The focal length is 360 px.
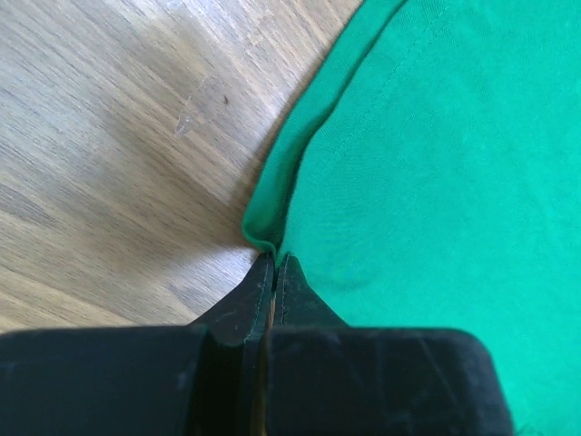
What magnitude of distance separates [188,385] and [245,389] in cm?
2.5

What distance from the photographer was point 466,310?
22.7 cm

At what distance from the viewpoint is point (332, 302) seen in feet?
0.599

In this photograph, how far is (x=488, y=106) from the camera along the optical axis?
0.167 m

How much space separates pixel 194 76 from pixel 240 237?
0.213 feet

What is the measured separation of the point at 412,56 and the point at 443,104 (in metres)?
0.028

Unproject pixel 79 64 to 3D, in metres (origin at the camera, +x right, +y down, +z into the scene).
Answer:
(-0.065, -0.048, 0.107)

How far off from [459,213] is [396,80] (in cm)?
8.3

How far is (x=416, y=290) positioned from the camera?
0.203 metres

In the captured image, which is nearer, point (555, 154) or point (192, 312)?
point (192, 312)

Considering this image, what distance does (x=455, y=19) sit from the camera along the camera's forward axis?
0.472 feet

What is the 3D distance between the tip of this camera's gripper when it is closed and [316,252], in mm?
24

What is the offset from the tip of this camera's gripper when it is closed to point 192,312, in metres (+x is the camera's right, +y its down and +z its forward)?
(-0.039, 0.024, 0.009)

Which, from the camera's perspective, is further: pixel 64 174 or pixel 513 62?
pixel 513 62

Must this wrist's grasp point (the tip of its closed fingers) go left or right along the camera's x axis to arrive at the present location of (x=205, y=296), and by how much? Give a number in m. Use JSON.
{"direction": "left", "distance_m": 0.033}

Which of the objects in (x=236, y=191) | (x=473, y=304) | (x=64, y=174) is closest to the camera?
(x=64, y=174)

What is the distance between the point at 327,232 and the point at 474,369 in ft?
0.435

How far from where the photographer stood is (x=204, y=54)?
118 millimetres

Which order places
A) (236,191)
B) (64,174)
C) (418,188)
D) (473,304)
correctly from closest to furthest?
(64,174) → (236,191) → (418,188) → (473,304)

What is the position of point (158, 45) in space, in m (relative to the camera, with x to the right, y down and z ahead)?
(-0.043, -0.057, 0.112)

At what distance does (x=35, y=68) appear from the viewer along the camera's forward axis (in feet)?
0.342

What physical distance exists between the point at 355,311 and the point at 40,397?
174mm

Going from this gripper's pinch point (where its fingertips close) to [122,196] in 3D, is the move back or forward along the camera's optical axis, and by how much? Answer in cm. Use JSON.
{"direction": "back", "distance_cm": 2.2}

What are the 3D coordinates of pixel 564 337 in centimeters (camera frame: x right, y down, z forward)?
(21.6, 9.1, 28.0)

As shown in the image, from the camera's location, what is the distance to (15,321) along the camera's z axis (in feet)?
0.437

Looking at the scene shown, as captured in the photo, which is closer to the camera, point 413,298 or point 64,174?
point 64,174

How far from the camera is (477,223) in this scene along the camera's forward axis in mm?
198
